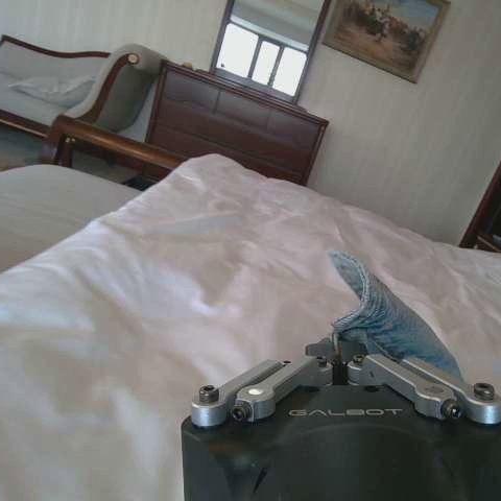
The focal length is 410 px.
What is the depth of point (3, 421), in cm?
26.1
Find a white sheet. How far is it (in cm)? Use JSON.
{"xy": [208, 279], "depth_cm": 55.4}
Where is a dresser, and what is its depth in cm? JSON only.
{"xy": [203, 114], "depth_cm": 276.5}
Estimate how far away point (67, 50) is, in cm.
297.7
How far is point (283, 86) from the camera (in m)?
3.155
